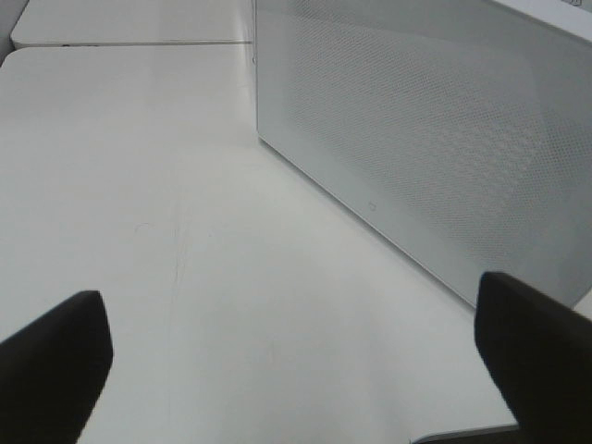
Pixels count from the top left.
Question: Give me the depth of the open door @ 435,139. Use millimeters. Leave out the unit.
Answer: 336

Question: Estimate depth: pixel 396,218. Use millimeters. Leave out the unit.
Answer: 423

Question: How much farther away does pixel 284,251 sit than pixel 410,162 (millimeters)? Leave out the unit.
Answer: 78

Question: What is the true 3D distance from pixel 396,218 to the open door @ 435,139 (millimeters)? Leave out the unit.
Answer: 107

Question: Is pixel 149,64 nearer the camera than pixel 176,243 is?
Answer: no

Question: Which is closer: pixel 284,143, pixel 139,53?
Answer: pixel 284,143

